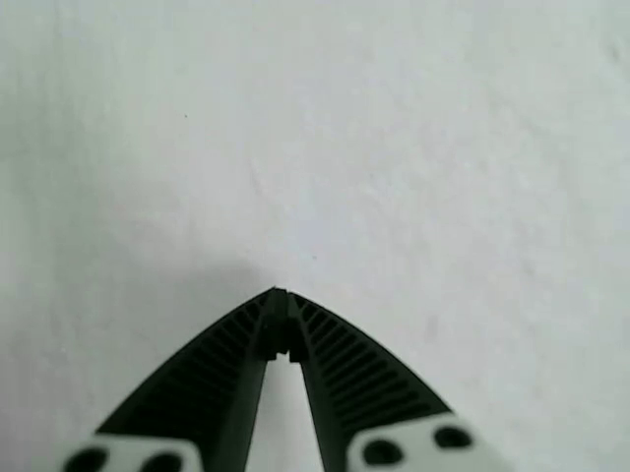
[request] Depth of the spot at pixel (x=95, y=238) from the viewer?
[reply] approx. 15 cm
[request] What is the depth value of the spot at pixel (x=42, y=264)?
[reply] approx. 16 cm
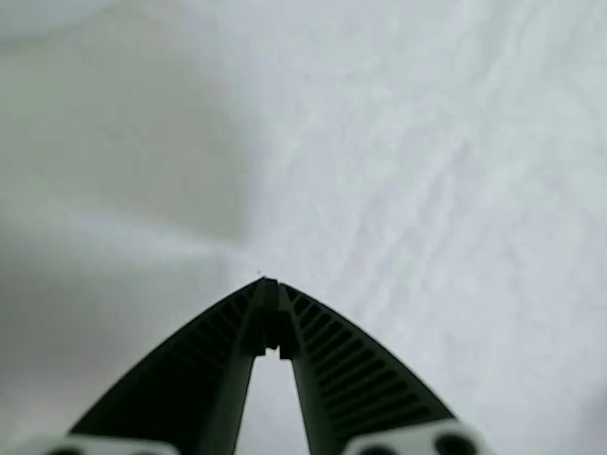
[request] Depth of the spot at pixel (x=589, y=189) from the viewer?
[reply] approx. 13 cm
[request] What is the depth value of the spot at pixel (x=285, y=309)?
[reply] approx. 12 cm
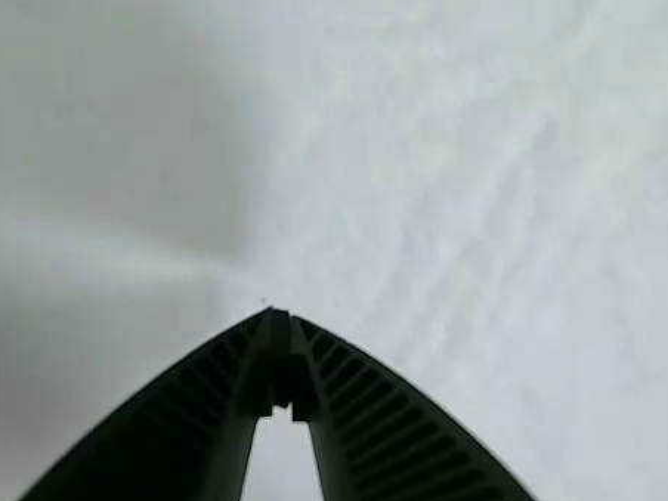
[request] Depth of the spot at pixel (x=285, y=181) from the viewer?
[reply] approx. 12 cm
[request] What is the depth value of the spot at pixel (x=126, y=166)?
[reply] approx. 12 cm
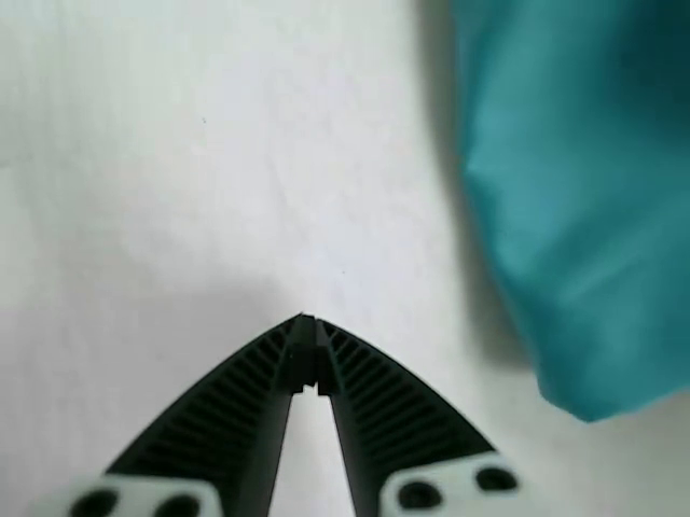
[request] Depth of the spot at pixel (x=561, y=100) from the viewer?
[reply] approx. 15 cm
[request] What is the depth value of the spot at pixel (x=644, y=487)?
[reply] approx. 14 cm
